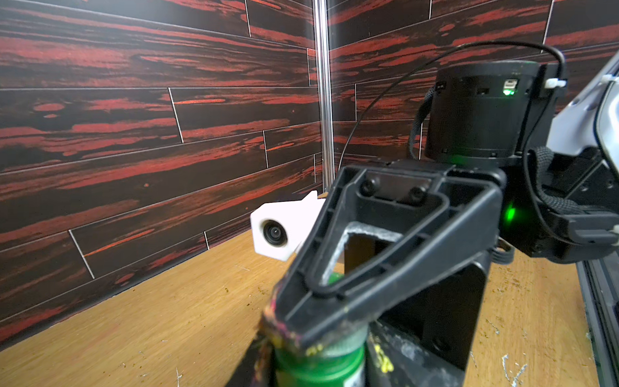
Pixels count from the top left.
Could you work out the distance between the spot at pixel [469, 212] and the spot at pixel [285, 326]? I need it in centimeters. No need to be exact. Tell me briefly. Somewhere around 7 centimetres.
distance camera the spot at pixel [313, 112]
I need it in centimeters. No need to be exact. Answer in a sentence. The spot at pixel [313, 112] sits about 82 centimetres away.
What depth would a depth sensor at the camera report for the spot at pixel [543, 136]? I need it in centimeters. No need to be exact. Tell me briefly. 12 centimetres or so.
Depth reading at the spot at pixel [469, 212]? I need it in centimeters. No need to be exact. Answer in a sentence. The spot at pixel [469, 212] sits about 8 centimetres away.
